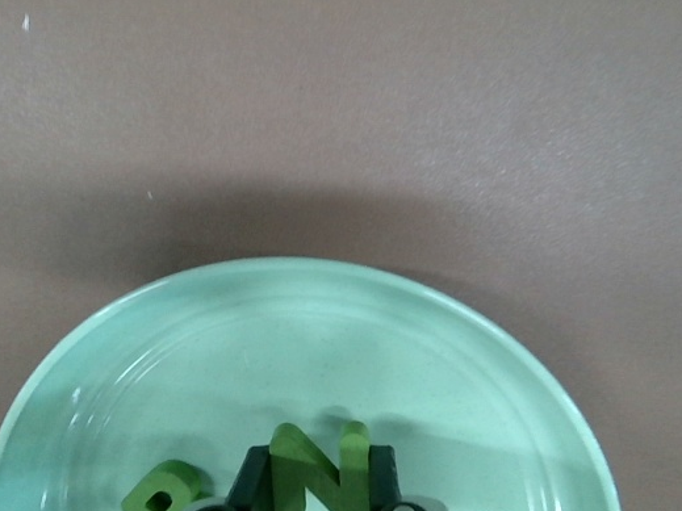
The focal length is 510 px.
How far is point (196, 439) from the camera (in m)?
0.172
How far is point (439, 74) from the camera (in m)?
0.152
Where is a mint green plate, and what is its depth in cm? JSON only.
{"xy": [185, 371], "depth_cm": 16.7}
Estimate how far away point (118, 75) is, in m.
0.157
